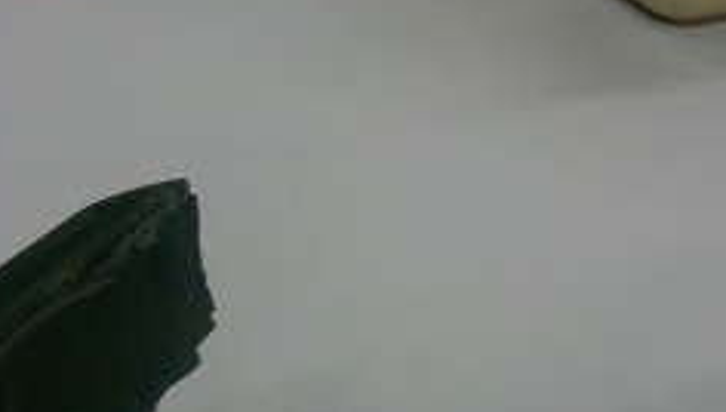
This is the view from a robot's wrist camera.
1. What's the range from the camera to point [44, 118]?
I'd estimate 279 mm.
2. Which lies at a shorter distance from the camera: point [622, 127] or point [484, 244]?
Point [484, 244] is closer to the camera.
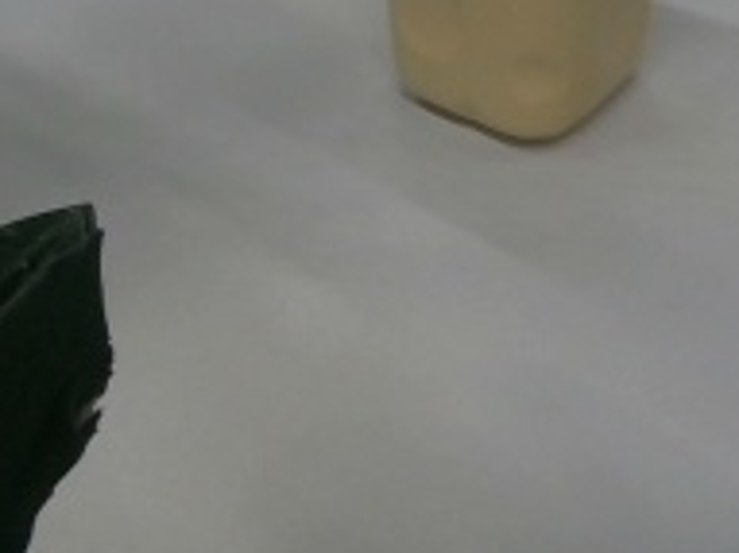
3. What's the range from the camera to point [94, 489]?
I'd estimate 237 mm.
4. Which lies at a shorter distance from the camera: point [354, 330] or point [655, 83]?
Point [354, 330] is closer to the camera.
